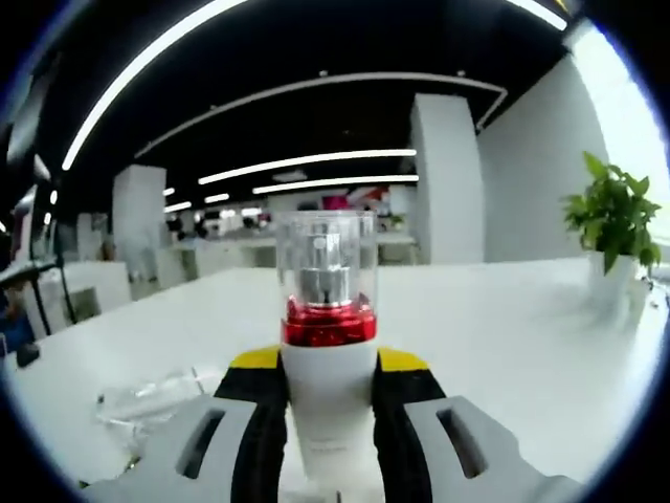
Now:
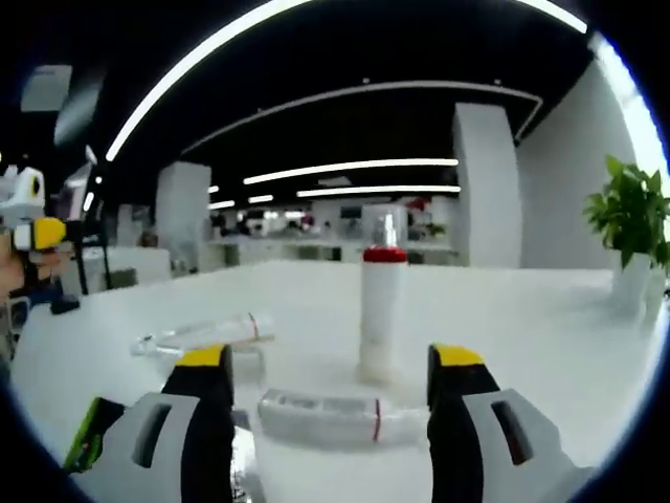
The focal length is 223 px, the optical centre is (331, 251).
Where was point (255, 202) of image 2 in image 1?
[212, 202]
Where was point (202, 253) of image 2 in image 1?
[160, 260]
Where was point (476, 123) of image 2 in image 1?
[437, 114]
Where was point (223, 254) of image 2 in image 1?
[181, 259]
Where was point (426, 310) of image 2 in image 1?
[392, 335]
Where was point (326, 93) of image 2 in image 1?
[281, 87]
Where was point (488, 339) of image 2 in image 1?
[464, 372]
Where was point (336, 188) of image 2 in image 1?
[292, 182]
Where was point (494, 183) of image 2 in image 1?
[455, 174]
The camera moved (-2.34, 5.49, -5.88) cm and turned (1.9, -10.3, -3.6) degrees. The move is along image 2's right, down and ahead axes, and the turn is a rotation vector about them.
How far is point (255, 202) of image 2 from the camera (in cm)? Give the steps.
Match in image 1: (212, 202)
Lens distortion: too large to triangulate
Depth ~ 470.7 cm
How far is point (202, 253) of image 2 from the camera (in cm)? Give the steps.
Match in image 1: (160, 260)
Lens distortion: too large to triangulate
Depth ~ 329.2 cm
